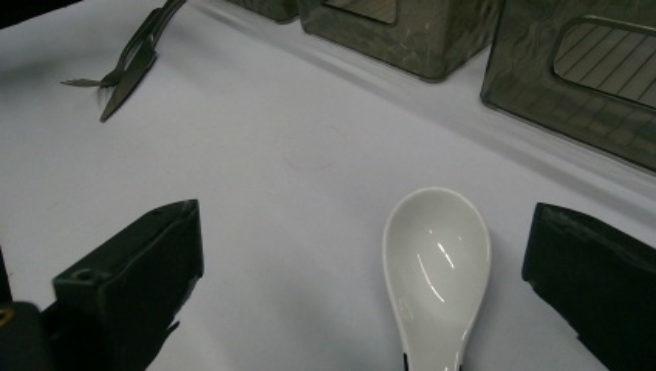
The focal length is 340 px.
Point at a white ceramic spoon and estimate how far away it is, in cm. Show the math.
Location: (435, 240)
Opposite edges: (386, 279), (488, 279)
Size in the image = 488 - 386 = 102 px
Physical size ≈ 3.9 cm
Distance from the camera = focal length * physical size / size in the image = 340 * 3.9 / 102 = 13.0 cm
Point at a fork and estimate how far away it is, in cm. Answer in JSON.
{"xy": [110, 81], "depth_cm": 29.3}
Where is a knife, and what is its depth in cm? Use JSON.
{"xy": [144, 57], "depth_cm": 31.3}
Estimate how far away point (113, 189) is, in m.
0.21
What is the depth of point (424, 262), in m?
0.14
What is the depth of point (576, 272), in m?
0.07
